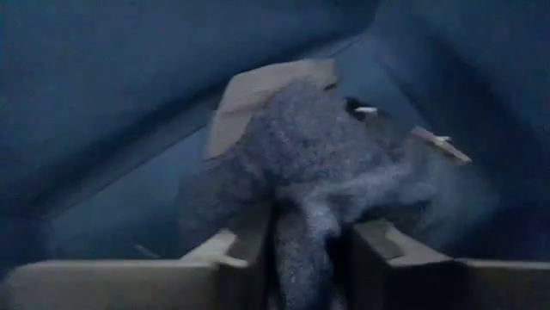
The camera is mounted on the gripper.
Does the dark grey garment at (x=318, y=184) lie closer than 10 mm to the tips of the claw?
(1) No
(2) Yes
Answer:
(1)
